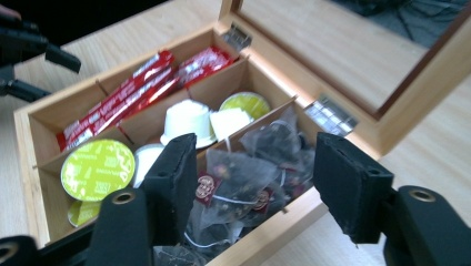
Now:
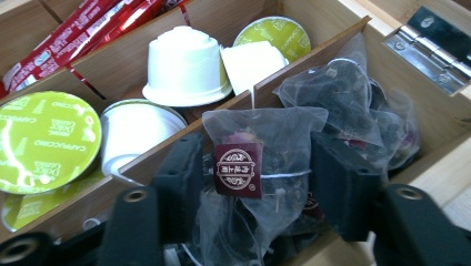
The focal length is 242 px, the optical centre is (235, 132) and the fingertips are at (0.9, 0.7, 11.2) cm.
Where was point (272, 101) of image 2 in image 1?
[239, 146]
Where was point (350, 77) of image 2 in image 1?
[285, 131]
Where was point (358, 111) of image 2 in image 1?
[290, 151]
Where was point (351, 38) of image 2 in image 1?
[286, 108]
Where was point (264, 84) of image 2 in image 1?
[234, 135]
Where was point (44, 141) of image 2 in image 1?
[101, 169]
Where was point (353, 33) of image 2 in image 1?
[287, 106]
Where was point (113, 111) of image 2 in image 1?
[142, 152]
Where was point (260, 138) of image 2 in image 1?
[228, 171]
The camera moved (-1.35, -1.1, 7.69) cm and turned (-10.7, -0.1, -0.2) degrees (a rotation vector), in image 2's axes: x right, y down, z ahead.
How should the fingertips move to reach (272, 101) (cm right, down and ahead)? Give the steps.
Match in image 1: (239, 146)
Lens distortion: small
Corrected for the turn = (239, 146) rotated by (10.7, 0.1, 0.2) degrees = (239, 101)
Shift in x = 239 - 272 = -33 px
Pixels from centre = 239 - 235 = 4 px
Depth = (focal length · move right - pixels from centre · move ahead) / shift = (242 · (-1.35) - 4 · 7.69) / (-33) = (-326.7 - 30.76) / (-33) = -357.46 / (-33) = 10.8 cm
Right of the camera = (x - centre x) · depth / focal length = (272 - 235) · 10.8 / 242 = 1.7 cm
Down from the camera = (y - centre y) · depth / focal length = (101 - 132) · 10.8 / 242 = -1.4 cm
Offset = (right, down, depth) - fingertips = (1.7, -1.4, 10.8) - (0.9, 0.7, 11.2) = (0.8, -2.1, -0.4) cm
Between the fingers? no
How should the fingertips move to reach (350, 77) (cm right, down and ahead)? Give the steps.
Match in image 1: (285, 131)
Lens distortion: small
Corrected for the turn = (285, 131) rotated by (10.7, 0.1, 0.2) degrees = (286, 85)
Shift in x = 286 - 350 = -64 px
Pixels from centre = 286 - 235 = 51 px
Depth = (focal length · move right - pixels from centre · move ahead) / shift = (242 · (-1.35) - 51 · 7.69) / (-64) = (-326.7 - 392.19) / (-64) = -718.89 / (-64) = 11.2 cm
Right of the camera = (x - centre x) · depth / focal length = (350 - 235) · 11.2 / 242 = 5.3 cm
Down from the camera = (y - centre y) · depth / focal length = (77 - 132) · 11.2 / 242 = -2.5 cm
Offset = (right, down, depth) - fingertips = (5.3, -2.5, 11.2) - (0.9, 0.7, 11.2) = (4.4, -3.2, 0.0) cm
Between the fingers? no
